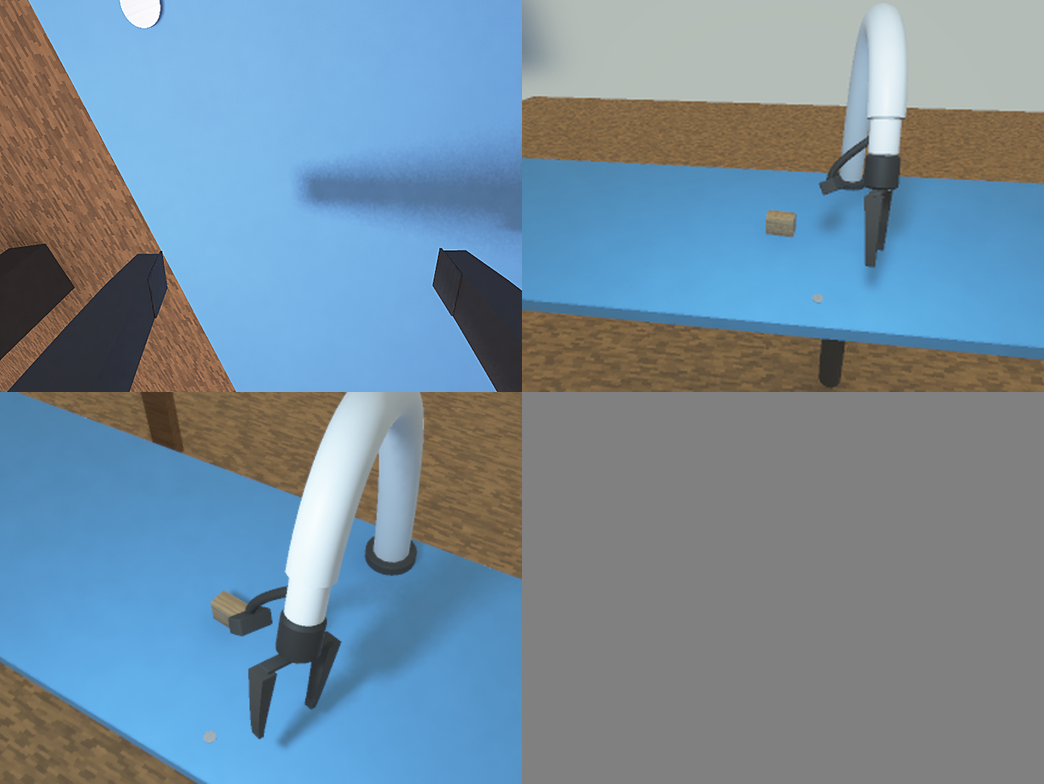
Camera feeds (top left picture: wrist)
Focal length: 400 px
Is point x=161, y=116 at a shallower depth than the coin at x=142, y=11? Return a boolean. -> false
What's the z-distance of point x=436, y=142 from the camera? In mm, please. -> approx. 153mm
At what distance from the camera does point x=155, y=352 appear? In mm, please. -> approx. 1991mm
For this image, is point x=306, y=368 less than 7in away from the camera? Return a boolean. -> false
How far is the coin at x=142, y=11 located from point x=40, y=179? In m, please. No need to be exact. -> approx. 1.68m
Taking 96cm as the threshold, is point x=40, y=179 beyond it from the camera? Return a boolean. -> true
